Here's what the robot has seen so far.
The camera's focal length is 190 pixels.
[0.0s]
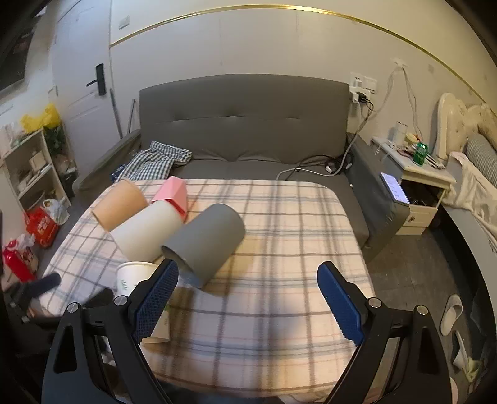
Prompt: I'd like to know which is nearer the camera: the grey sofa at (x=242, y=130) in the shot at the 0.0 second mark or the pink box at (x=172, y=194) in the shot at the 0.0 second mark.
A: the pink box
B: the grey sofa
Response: A

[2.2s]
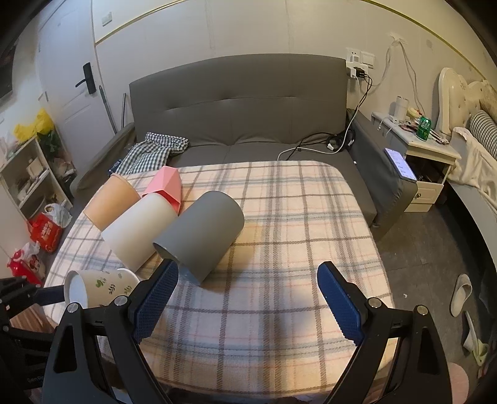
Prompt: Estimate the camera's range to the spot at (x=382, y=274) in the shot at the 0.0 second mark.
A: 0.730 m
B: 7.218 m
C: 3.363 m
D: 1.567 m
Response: A

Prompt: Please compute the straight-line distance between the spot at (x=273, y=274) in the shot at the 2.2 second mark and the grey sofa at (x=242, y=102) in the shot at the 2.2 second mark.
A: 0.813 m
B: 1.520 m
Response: A

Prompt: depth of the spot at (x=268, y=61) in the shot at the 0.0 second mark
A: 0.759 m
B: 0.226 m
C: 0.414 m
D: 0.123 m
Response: A

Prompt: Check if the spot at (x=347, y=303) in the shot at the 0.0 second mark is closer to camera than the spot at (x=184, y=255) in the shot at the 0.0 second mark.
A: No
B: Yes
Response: B

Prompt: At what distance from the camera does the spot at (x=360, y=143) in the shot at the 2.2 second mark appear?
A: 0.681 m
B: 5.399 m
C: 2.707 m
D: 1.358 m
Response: A

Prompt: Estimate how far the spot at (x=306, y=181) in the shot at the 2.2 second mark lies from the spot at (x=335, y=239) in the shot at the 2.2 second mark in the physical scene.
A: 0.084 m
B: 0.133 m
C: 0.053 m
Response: B

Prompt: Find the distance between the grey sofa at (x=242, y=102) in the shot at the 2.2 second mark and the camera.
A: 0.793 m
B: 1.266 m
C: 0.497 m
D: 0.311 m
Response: A

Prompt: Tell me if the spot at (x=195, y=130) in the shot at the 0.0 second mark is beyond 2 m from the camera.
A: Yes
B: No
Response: B

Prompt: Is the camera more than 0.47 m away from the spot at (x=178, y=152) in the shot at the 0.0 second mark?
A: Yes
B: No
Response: A

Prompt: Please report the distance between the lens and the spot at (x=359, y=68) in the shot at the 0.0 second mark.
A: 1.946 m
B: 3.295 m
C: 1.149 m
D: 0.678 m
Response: D

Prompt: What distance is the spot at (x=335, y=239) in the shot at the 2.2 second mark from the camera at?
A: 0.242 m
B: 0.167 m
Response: A

